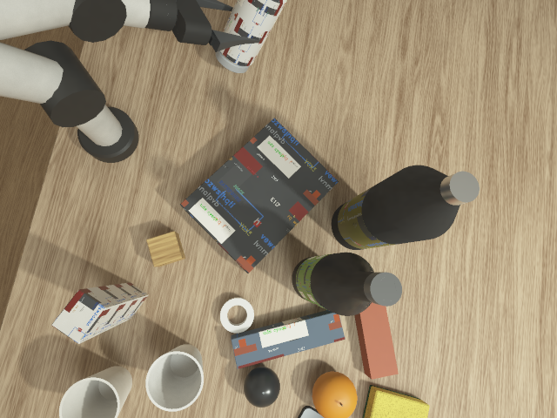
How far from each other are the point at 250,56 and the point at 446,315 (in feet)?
1.843

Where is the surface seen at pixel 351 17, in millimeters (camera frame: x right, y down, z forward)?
(144, -379, 709)

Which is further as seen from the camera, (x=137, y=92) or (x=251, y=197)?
(x=137, y=92)

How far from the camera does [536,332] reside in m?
0.649

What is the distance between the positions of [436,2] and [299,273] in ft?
2.080

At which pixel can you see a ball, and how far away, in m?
[261, 387], 0.525 m

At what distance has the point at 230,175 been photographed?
567 millimetres

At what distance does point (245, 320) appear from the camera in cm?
57.5

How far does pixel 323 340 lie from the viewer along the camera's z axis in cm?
56.6

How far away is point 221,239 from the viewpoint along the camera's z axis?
0.549m

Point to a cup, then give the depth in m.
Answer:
(97, 394), 0.537 m

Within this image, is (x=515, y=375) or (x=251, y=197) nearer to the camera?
(x=251, y=197)

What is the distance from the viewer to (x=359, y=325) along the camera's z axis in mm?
597

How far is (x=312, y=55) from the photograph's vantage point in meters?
0.685

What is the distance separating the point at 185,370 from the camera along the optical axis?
1.851 feet

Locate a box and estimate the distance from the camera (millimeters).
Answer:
(286,338), 560 millimeters

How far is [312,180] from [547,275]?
49.0 centimetres

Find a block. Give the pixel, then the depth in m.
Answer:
[376,342], 0.580 m

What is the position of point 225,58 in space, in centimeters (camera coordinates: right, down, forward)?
(-8.8, -25.2, 59.9)

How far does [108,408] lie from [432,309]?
0.545m

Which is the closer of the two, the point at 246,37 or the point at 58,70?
the point at 58,70
